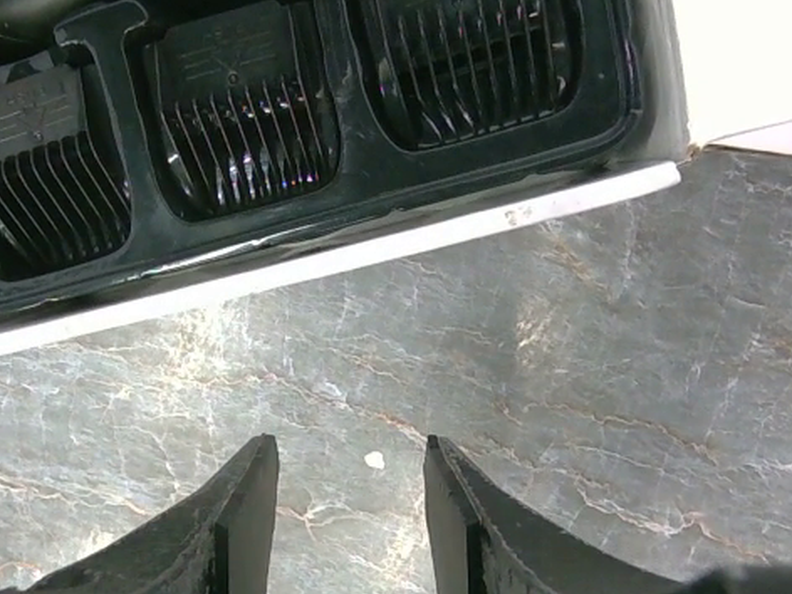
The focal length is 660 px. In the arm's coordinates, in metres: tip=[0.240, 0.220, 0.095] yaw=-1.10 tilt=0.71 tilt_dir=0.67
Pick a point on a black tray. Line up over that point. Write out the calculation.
Black tray: pixel (319, 98)
Going straight down, the gripper lands at: (393, 378)
Gap right in the image ≈ -0.013 m
Gap up in the image ≈ 0.083 m
Image right, in the arm's axes = (cos(yaw), sin(yaw)) = (cos(-1.10), sin(-1.10)) = (0.454, -0.891)
Image up, in the arm's axes = (-sin(yaw), cos(yaw)) = (0.891, 0.454)
Move = gap right * image right + gap up * image up = -0.013 * (0.454, -0.891) + 0.083 * (0.891, 0.454) = (0.068, 0.049) m
Goal = tip + move = (0.240, 0.220) + (0.068, 0.049) = (0.308, 0.269) m
Length of the move = sqrt(0.068^2 + 0.049^2) = 0.084 m
Already lined up (within 0.02 m)? 0.084 >= 0.02, so no
